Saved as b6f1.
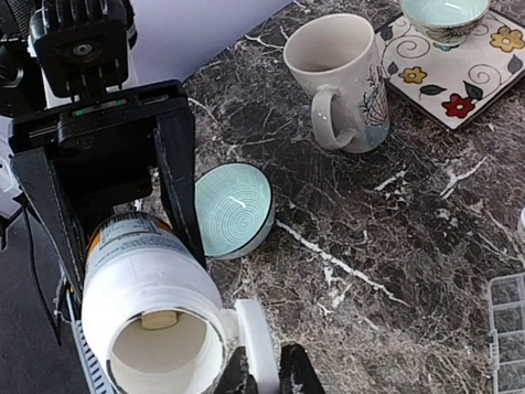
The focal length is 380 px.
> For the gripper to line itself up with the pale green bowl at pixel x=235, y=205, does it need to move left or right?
left
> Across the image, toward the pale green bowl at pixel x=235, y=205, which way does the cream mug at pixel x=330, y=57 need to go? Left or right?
left
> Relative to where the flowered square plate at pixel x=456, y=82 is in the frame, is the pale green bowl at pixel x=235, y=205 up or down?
down
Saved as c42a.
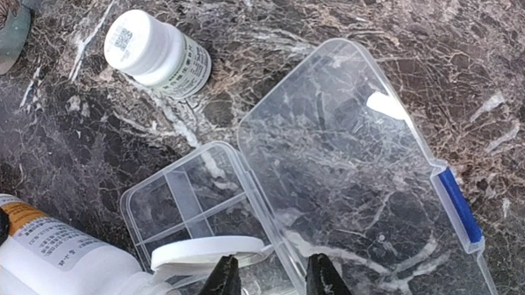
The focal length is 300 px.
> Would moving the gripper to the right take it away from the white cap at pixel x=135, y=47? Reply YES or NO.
YES
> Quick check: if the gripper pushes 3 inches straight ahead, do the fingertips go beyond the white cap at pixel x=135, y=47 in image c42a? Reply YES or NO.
YES
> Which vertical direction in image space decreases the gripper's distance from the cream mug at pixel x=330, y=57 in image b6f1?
up
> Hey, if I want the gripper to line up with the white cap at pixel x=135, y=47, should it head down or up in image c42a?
up
